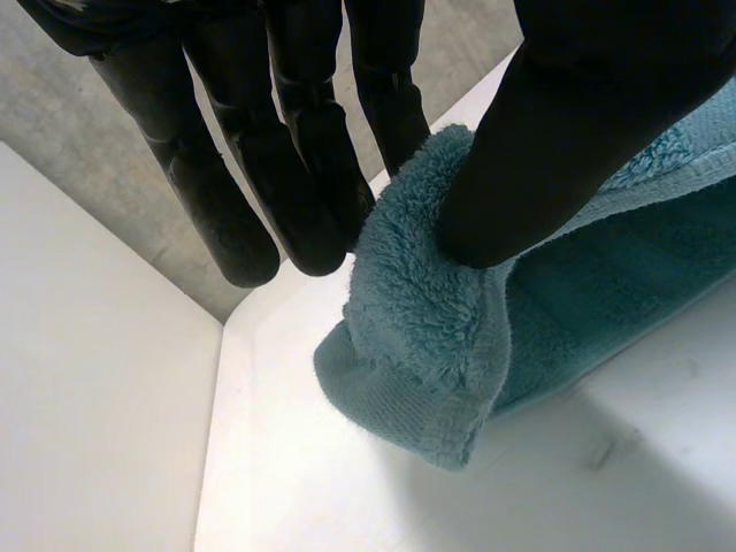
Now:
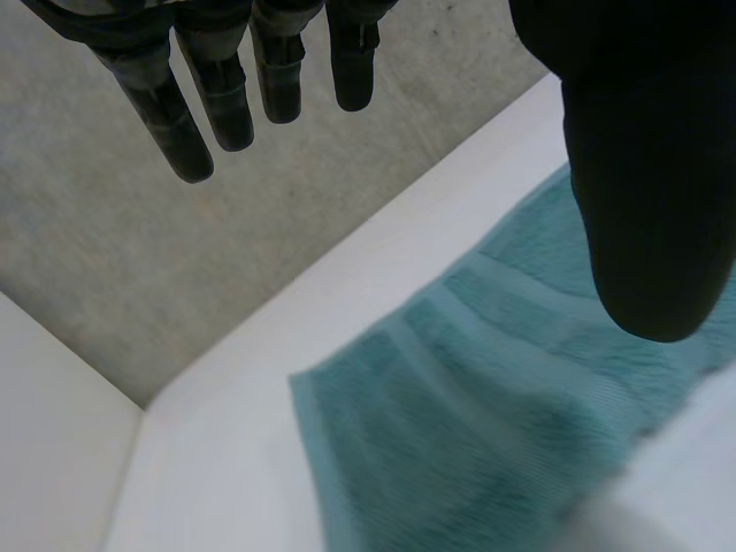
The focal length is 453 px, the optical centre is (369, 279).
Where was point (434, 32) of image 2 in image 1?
out of view
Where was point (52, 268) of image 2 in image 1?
[134, 197]
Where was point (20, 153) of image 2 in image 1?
[98, 90]
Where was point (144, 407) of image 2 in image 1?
[223, 322]
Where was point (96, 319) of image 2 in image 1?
[175, 242]
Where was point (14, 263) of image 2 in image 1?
[103, 194]
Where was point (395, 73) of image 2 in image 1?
out of view
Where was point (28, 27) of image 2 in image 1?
out of view
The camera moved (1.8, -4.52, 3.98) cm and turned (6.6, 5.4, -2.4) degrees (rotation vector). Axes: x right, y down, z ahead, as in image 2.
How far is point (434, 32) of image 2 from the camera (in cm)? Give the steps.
Match in image 1: out of view, so can't triangulate
Estimated depth ≈ 64.7 cm
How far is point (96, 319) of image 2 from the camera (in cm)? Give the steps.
Match in image 1: (175, 242)
Lens distortion: small
Without the rotation = (175, 242) rotated by (-6.6, -5.4, 2.4) degrees = (124, 284)
Parallax in y = 284 - 319 = -35 px
Pixels from centre = 284 - 279 = 5 px
Depth = (focal length × move down - pixels from centre × move ahead) / parallax = (453 × (-4.52) - 5 × 3.98) / (-35) = (-2047.56 - 19.9) / (-35) = -2067.46 / (-35) = 59.1 cm
